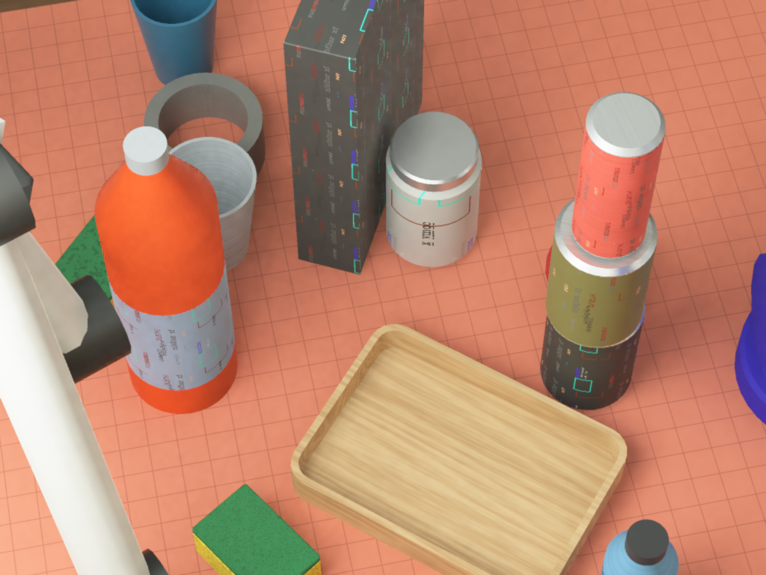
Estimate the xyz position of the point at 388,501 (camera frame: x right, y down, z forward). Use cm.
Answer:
(0.4, 16.6, 161.5)

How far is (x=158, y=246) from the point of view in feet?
4.772

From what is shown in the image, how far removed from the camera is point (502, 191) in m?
1.769

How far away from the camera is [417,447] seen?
1.639m

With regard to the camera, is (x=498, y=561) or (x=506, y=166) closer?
(x=498, y=561)

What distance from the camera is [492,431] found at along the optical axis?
1.646 m

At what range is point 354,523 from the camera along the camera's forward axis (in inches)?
63.02

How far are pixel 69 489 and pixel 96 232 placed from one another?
1.400 feet

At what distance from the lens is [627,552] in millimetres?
1466

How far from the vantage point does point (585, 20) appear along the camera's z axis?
73.42 inches

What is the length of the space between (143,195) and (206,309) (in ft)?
0.456

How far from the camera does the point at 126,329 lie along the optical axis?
157.0cm

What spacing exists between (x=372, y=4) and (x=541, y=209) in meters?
0.326

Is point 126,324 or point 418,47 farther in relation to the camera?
point 418,47

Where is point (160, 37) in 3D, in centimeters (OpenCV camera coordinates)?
(-18.8, -21.1, 175.2)

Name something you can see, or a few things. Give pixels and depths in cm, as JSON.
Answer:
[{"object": "cup", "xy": [179, 40], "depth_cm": 175.2}, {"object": "bottle", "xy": [167, 275], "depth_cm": 148.0}]

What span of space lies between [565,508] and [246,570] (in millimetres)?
256
